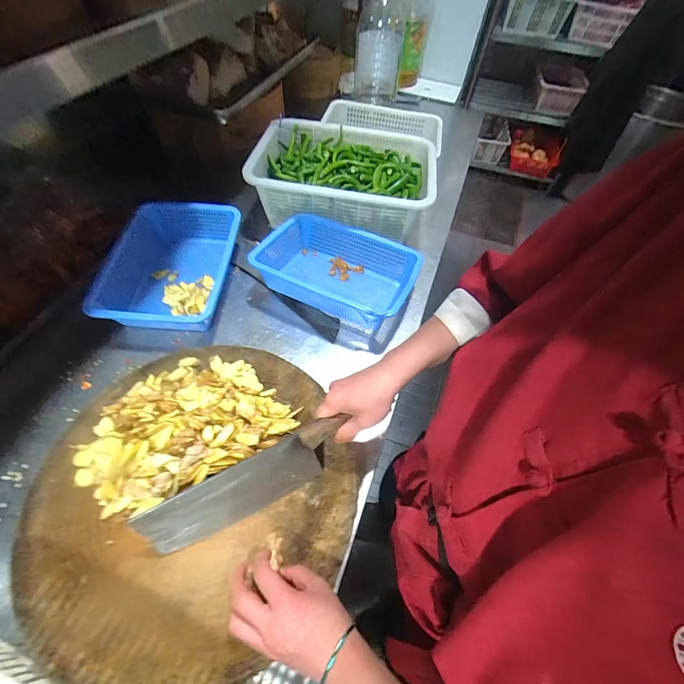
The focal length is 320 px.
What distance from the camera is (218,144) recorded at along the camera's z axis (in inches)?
38.26

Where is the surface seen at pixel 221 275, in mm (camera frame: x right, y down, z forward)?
(-262, -144, 701)

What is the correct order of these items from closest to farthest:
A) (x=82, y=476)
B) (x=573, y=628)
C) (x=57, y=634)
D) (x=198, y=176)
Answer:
1. (x=573, y=628)
2. (x=57, y=634)
3. (x=82, y=476)
4. (x=198, y=176)

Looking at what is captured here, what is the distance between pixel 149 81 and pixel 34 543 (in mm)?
956

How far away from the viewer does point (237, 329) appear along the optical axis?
0.650 meters

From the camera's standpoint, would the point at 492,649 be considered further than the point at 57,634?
No

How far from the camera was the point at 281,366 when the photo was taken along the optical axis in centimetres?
53.4

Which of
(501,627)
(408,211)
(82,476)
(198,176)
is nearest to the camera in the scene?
(501,627)

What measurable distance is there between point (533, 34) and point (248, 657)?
2598 millimetres

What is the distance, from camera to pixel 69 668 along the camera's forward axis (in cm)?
32.6

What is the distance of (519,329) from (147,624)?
494 millimetres

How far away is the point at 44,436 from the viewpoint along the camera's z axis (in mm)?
513

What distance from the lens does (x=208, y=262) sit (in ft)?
2.447

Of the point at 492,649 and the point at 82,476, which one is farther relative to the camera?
the point at 82,476

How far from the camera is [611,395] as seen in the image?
0.608 ft

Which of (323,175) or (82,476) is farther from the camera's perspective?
(323,175)

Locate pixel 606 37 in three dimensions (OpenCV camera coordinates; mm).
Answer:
(1485, -1704, 1818)

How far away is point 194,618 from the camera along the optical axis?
359 millimetres

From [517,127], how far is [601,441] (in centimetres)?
278.6

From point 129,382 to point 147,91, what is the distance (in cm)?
76.6

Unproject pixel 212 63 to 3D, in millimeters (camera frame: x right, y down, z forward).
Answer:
(-339, -730, 850)

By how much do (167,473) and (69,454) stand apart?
15.1cm

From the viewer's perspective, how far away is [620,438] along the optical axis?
0.177 metres
